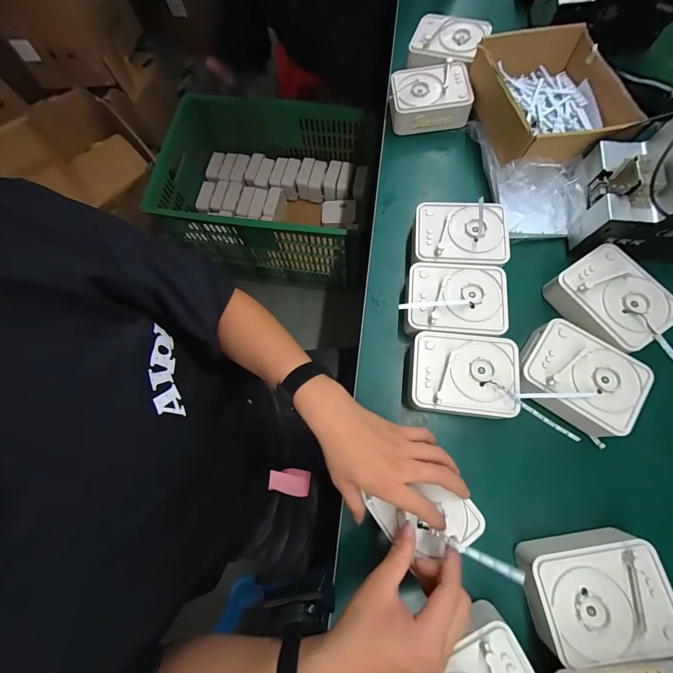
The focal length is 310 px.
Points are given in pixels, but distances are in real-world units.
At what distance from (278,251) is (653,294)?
0.91m

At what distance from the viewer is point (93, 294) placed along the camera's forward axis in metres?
0.20

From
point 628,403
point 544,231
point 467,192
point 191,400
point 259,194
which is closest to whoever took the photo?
point 191,400

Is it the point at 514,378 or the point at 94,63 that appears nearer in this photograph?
the point at 514,378

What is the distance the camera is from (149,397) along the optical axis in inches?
8.93

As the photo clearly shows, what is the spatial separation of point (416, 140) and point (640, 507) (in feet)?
2.30

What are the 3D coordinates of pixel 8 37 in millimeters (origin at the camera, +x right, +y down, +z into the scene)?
(-1184, -1078, 1124)

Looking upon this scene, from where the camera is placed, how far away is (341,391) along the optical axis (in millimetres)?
345

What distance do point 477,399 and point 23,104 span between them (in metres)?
1.94

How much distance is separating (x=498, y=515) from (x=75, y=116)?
1.94 metres

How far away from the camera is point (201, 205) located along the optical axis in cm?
115.5

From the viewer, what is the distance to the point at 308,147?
3.803 feet

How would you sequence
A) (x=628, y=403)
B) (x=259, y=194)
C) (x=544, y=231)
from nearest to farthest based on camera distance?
(x=628, y=403) < (x=544, y=231) < (x=259, y=194)

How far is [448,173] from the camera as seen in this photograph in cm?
51.6

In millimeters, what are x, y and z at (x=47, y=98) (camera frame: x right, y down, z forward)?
(-1157, -954, 1245)

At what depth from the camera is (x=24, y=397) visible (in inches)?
6.93

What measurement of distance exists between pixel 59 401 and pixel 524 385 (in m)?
0.43

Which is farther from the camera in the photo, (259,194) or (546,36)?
(259,194)

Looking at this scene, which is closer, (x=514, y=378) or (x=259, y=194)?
(x=514, y=378)

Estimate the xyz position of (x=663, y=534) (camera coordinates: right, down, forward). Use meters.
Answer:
(0.482, 0.292, 0.459)

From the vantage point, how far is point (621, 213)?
38.5 cm

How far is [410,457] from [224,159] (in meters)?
1.29

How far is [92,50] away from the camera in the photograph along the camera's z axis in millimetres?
1164
